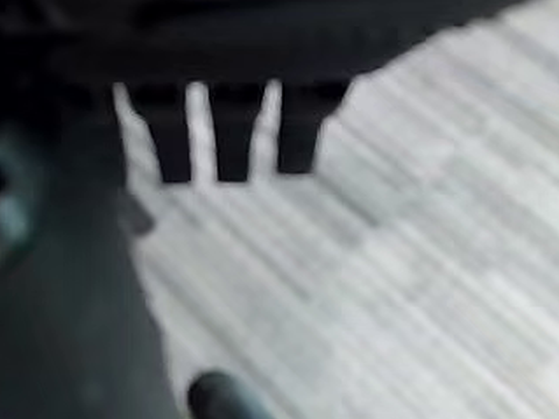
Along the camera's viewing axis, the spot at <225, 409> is 55 cm out.
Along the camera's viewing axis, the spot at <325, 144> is 63 cm out.
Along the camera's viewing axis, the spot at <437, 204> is 61 cm out.
